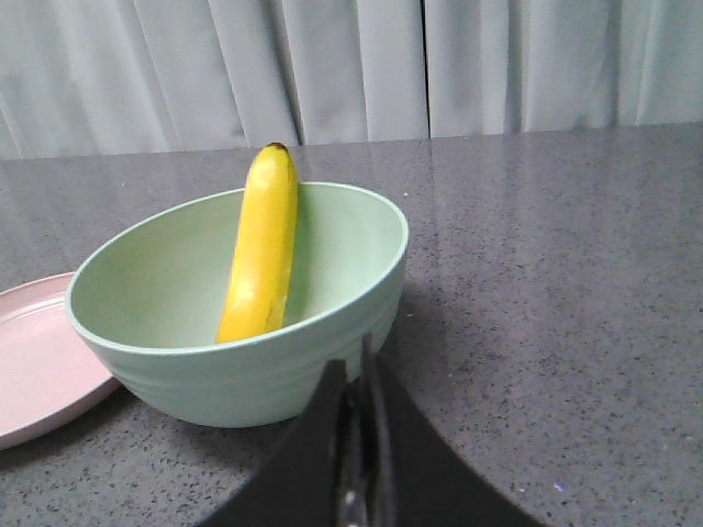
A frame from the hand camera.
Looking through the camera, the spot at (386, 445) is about 3.1 inches away.
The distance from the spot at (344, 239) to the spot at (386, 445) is 12.6 inches.
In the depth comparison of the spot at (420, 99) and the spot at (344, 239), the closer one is the spot at (344, 239).
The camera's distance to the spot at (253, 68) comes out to 30.5 inches.
